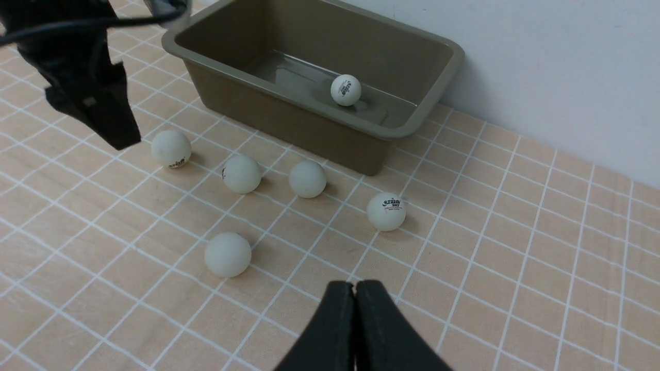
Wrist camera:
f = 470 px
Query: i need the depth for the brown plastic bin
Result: 66.6 cm
